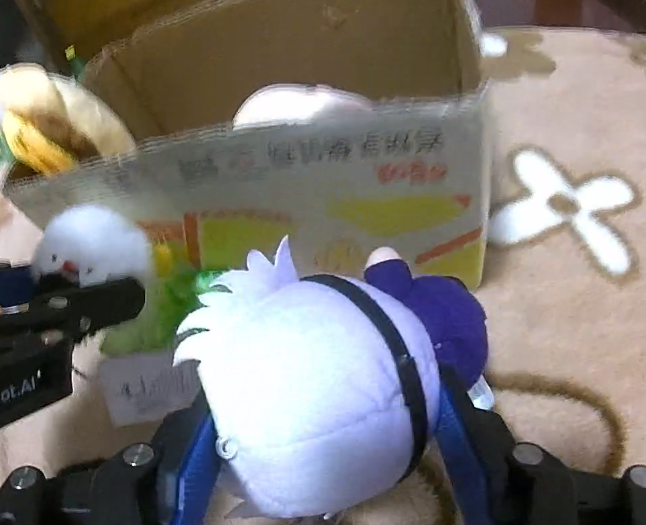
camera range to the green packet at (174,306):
19.8 centimetres
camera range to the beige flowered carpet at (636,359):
13.8 centimetres
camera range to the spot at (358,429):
8.9 centimetres
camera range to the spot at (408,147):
12.1 centimetres
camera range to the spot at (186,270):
21.0 centimetres
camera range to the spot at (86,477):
7.0 centimetres
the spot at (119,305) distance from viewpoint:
14.9 centimetres
